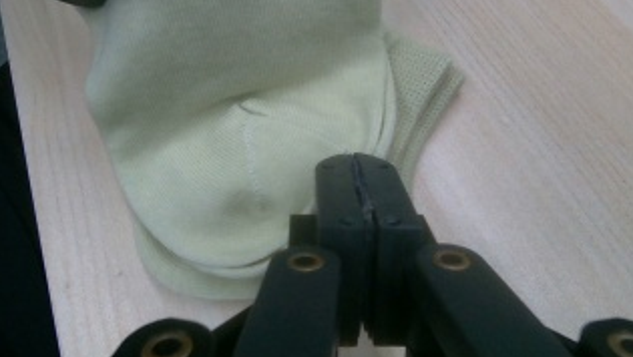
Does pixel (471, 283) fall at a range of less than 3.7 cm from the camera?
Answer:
no
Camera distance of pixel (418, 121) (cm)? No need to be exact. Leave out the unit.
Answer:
13
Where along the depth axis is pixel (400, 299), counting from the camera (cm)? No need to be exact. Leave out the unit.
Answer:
7
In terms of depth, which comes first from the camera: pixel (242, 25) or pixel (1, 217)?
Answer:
pixel (242, 25)
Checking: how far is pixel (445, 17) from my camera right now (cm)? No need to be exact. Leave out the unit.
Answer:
14
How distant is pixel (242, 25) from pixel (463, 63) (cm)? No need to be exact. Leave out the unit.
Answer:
7
